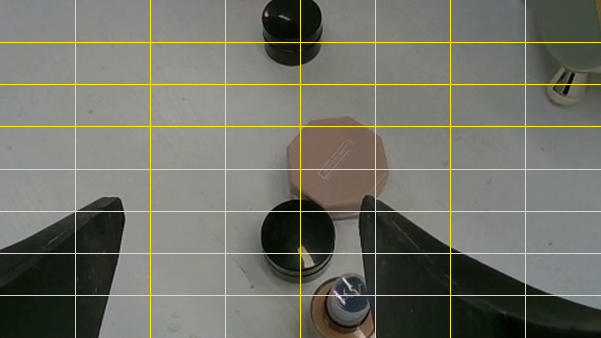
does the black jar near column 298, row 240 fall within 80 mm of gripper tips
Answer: Nope
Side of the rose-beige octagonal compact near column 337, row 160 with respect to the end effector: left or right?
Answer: Right
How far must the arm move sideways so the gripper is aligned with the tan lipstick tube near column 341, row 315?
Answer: Right: 44 mm
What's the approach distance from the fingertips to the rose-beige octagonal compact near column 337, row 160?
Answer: 126 mm
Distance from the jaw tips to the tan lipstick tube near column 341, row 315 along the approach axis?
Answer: 12 mm
